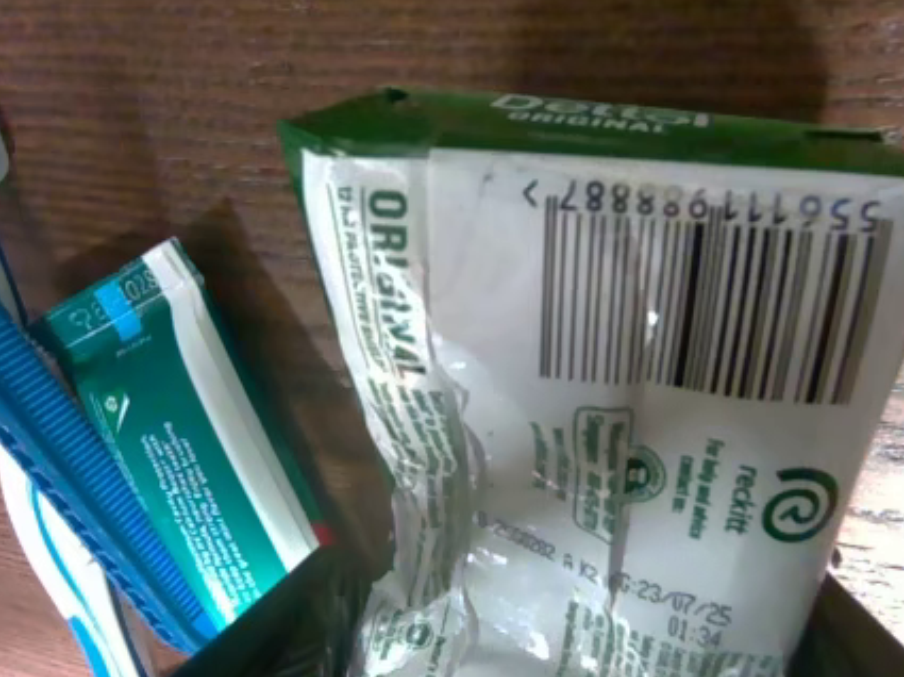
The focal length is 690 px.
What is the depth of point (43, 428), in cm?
10.0
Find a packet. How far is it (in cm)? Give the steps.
Pixel: (132, 335)
Opposite edges: (126, 475), (252, 396)
Apparent span = sqrt((252 - 126)**2 + (475 - 396)**2) = 149 px
Actual span ~ 2.3 cm
Distance = focal length * actual span / apparent span = 690 * 2.3 / 149 = 10.7 cm
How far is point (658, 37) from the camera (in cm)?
7.9
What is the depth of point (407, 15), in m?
0.086
